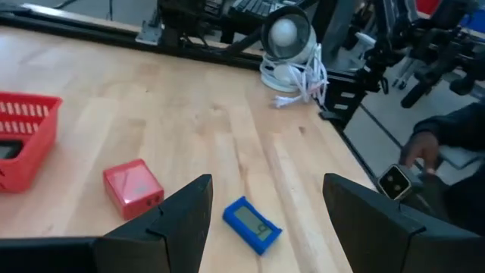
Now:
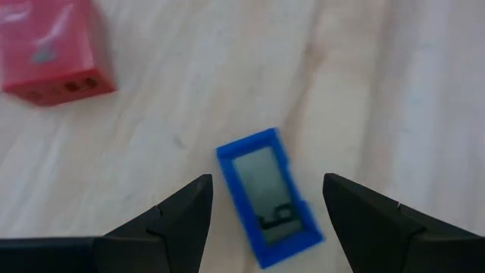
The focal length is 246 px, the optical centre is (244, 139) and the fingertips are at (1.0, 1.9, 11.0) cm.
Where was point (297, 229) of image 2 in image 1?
[270, 232]
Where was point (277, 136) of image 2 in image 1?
[246, 199]
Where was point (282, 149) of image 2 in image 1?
[249, 203]
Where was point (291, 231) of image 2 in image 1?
[268, 234]
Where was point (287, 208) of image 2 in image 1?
[262, 225]
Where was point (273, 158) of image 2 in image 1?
[248, 209]
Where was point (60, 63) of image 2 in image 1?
[146, 191]
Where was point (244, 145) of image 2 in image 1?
[235, 206]
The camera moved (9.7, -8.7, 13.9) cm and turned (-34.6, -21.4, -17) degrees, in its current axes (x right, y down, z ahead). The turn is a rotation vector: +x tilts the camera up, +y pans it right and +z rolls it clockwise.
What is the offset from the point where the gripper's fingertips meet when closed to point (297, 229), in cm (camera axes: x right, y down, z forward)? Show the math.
Match in image 1: (270, 232)
Lens distortion: small
With the camera's turn undone = (270, 232) rotated by (34.6, 21.4, 17) degrees = (361, 99)
Parallax in y = 99 - 229 = -130 px
Pixels from centre = 99 - 139 = -40 px
Depth = (focal length · move down - pixels from centre · move ahead) / parallax = (246 · (-8.7) - (-40) · 13.9) / (-130) = (-2140.2 - (-556)) / (-130) = -1584.2 / (-130) = 12.2 cm
Right of the camera = (x - centre x) · depth / focal length = (297 - 244) · 12.2 / 246 = 2.6 cm
Down from the camera = (y - centre y) · depth / focal length = (229 - 139) · 12.2 / 246 = 4.5 cm
Offset = (right, down, depth) - fingertips = (2.6, 4.5, 12.2) - (1.0, 1.9, 11.0) = (1.6, 2.6, 1.2) cm
Between the fingers? no
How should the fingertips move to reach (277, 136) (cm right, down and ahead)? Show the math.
Match in image 1: (246, 199)
Lens distortion: small
With the camera's turn undone = (246, 199) rotated by (34.6, 21.4, 17) degrees = (350, 58)
Parallax in y = 58 - 136 = -78 px
Pixels from centre = 58 - 139 = -81 px
Depth = (focal length · move down - pixels from centre · move ahead) / parallax = (246 · (-8.7) - (-81) · 13.9) / (-78) = (-2140.2 - (-1125.9)) / (-78) = -1014.3 / (-78) = 13.0 cm
Right of the camera = (x - centre x) · depth / focal length = (277 - 244) · 13.0 / 246 = 1.7 cm
Down from the camera = (y - centre y) · depth / focal length = (136 - 139) · 13.0 / 246 = -0.2 cm
Offset = (right, down, depth) - fingertips = (1.7, -0.2, 13.0) - (1.0, 1.9, 11.0) = (0.7, -2.1, 2.0) cm
Between the fingers? no
